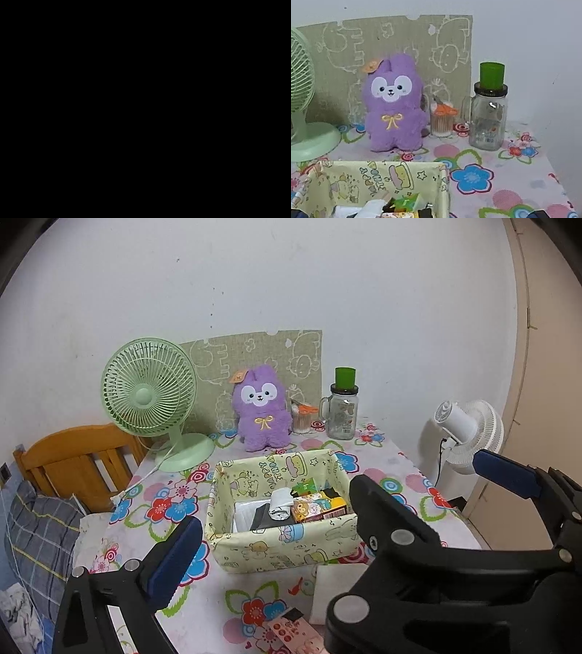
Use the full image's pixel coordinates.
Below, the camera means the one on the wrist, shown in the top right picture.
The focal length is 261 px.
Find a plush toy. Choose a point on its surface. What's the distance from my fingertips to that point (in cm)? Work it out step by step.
Where the fingertips would meet: at (418, 210), depth ≈ 12.9 cm
Plush toy: at (394, 102), depth ≈ 55.7 cm
Forward = object depth − fingertip depth = 55.7 − 12.9 = 42.8 cm
Right of the fingertips ≈ -4.9 cm
Down from the fingertips ≈ -11.3 cm
Straight-line distance = √(forward² + right² + down²) = √(42.8² + (-4.9)² + (-11.3)²) = 44.5 cm
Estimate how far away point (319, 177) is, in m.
0.374
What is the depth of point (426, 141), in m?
0.615
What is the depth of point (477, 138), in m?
0.560
